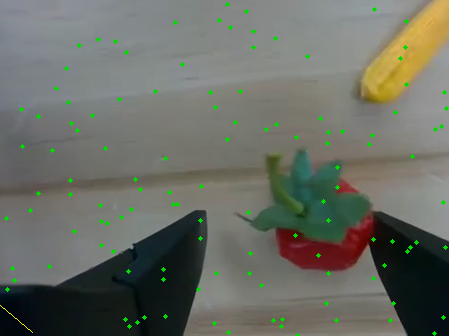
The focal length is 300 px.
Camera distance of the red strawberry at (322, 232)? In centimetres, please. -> 9.1 centimetres.
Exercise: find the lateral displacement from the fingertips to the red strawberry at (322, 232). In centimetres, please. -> 0.9 centimetres to the right.
